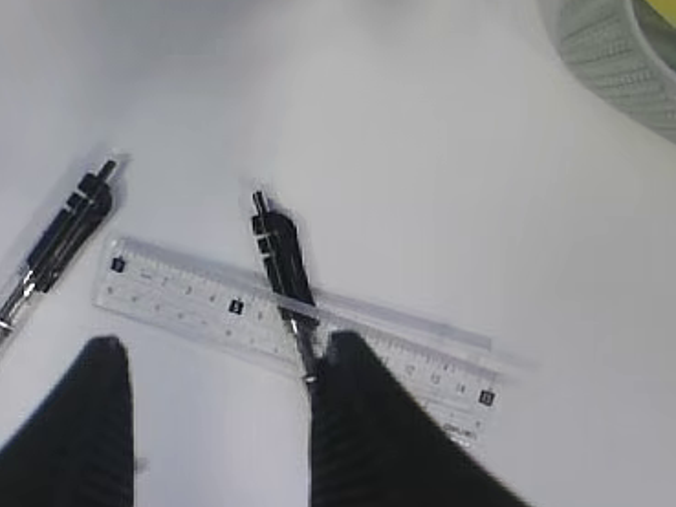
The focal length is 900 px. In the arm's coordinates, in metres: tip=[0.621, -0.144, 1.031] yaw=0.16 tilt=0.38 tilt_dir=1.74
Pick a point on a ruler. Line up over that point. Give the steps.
Ruler: pixel (187, 297)
Going straight down, the gripper lands at: (209, 206)
Offset right in the picture ~ -0.010 m
Offset up in the picture ~ -0.035 m
Picture right, in the arm's axes = (cos(yaw), sin(yaw)) = (cos(0.16), sin(0.16)) = (0.987, 0.159)
Picture up, in the arm's axes = (-sin(yaw), cos(yaw)) = (-0.159, 0.987)
Move = offset right * picture right + offset up * picture up = -0.010 * (0.987, 0.159) + (-0.035) * (-0.159, 0.987) = (-0.004, -0.036) m
Goal = tip + move = (0.621, -0.144) + (-0.004, -0.036) = (0.617, -0.180) m
Distance to move = sqrt((-0.004)**2 + (-0.036)**2) = 0.036 m
Already lined up (within 0.02 m)? 0.036 >= 0.02, so no
